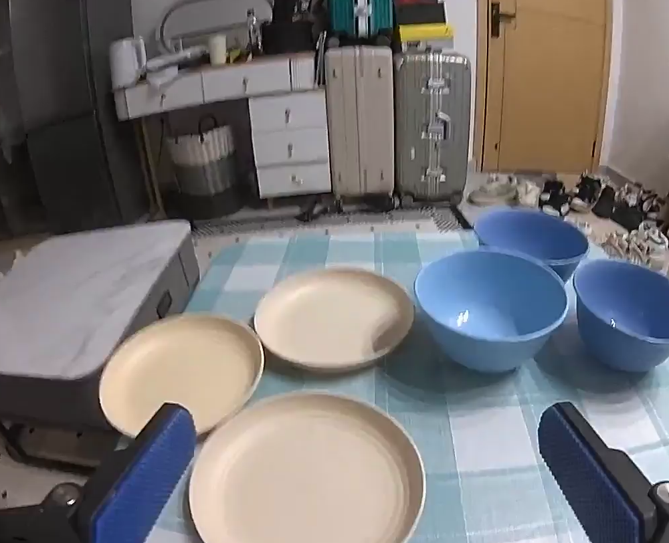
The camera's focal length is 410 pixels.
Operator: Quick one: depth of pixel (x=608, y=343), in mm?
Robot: 349 mm.
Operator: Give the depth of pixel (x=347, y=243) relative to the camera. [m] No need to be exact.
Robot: 0.69 m.
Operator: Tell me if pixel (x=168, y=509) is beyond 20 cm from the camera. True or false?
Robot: True.
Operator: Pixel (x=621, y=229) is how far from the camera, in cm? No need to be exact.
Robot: 161 cm.
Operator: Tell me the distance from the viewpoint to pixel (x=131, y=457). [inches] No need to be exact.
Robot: 3 in.
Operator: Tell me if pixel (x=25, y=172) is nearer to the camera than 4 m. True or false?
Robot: True.
